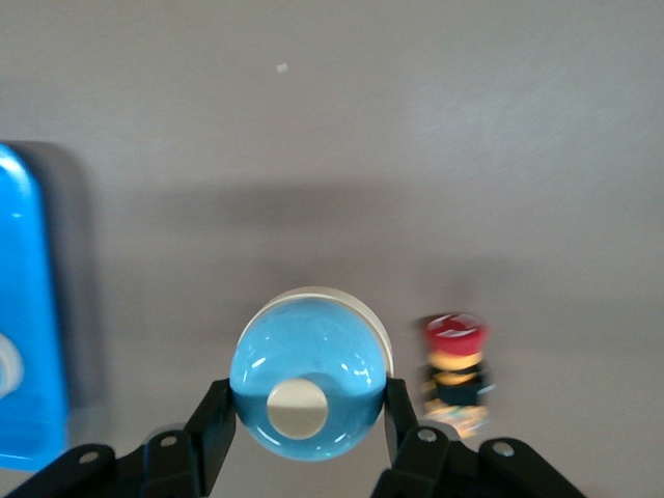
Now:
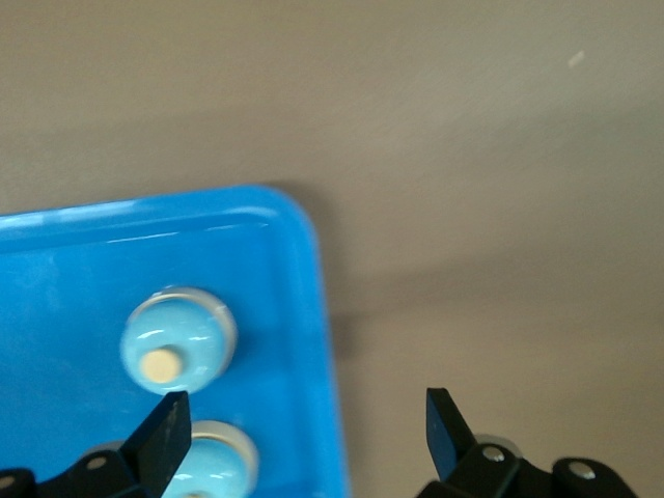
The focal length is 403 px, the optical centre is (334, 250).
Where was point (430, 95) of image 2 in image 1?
[156, 83]
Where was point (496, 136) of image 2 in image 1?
[211, 126]
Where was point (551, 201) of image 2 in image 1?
[260, 194]
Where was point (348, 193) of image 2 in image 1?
[90, 158]
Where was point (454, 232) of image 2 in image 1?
[175, 207]
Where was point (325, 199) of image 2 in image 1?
[73, 160]
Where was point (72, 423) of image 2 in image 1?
out of view
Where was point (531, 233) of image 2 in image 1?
[242, 220]
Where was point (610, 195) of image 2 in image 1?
[316, 197]
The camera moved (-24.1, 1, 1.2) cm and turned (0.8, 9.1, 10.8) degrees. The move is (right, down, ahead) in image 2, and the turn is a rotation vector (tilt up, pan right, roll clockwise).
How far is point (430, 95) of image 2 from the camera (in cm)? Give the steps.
Match in image 1: (156, 83)
Lens distortion: small
With the camera's turn undone = (156, 83) rotated by (-0.8, -9.1, -10.8) degrees = (43, 120)
Disparity in x = 43 - 430 = -387 px
Pixels from centre = 43 - 334 = -291 px
Depth = (focal length * move right - pixels from centre * move ahead) / disparity = (403 * (-24.1) - (-291) * 1.2) / (-387) = (-9712.3 - (-349.2)) / (-387) = -9363.1 / (-387) = 24.2 cm
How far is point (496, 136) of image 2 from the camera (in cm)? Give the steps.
Match in image 1: (211, 126)
Lens distortion: small
With the camera's turn undone = (211, 126) rotated by (-0.8, -9.1, -10.8) degrees = (115, 157)
Disparity in x = 115 - 496 = -381 px
Pixels from centre = 115 - 334 = -219 px
Depth = (focal length * move right - pixels from centre * move ahead) / disparity = (403 * (-24.1) - (-219) * 1.2) / (-381) = (-9712.3 - (-262.8)) / (-381) = -9449.5 / (-381) = 24.8 cm
